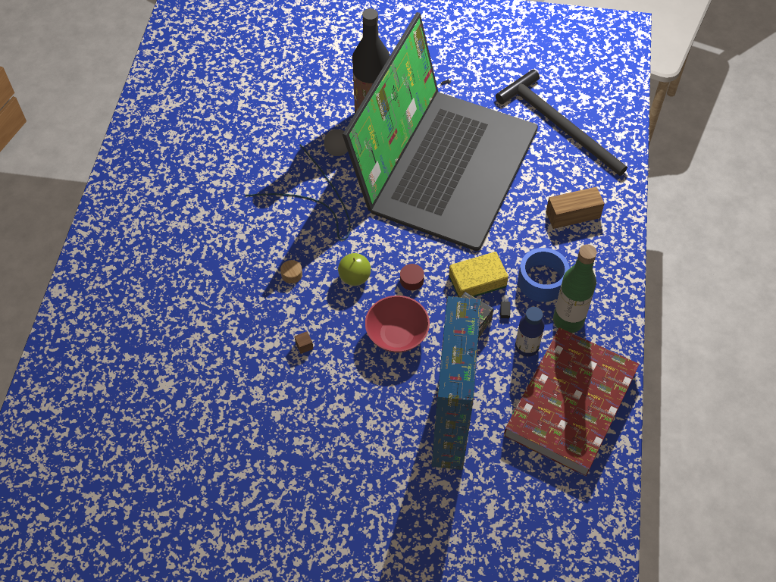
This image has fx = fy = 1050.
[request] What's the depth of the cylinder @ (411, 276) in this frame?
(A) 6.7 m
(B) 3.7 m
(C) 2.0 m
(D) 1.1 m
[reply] (C)
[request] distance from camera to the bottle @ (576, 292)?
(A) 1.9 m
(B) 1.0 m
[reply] (A)
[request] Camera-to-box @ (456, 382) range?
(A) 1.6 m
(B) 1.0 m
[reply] (A)
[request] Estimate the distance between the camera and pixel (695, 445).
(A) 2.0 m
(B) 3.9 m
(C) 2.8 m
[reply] (C)
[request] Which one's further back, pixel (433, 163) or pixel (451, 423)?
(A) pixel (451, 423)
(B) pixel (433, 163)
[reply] (B)
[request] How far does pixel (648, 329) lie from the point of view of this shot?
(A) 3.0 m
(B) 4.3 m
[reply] (A)
